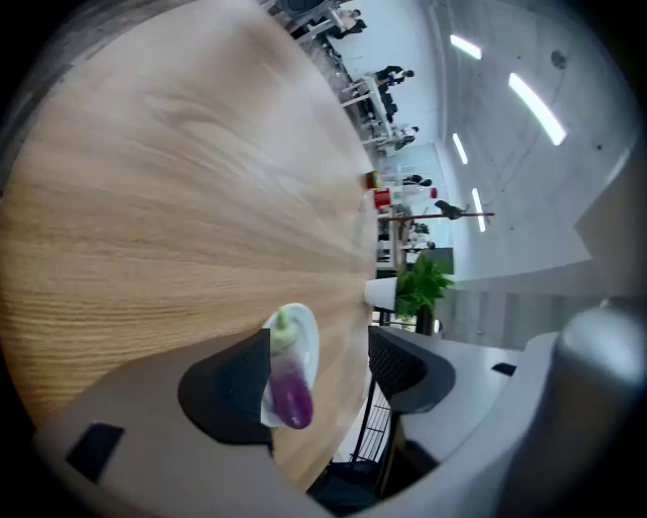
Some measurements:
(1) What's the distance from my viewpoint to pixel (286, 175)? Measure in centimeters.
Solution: 16.9
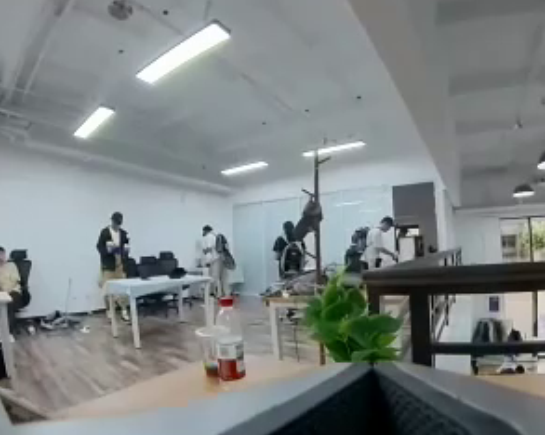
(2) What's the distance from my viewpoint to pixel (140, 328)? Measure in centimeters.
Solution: 393.9
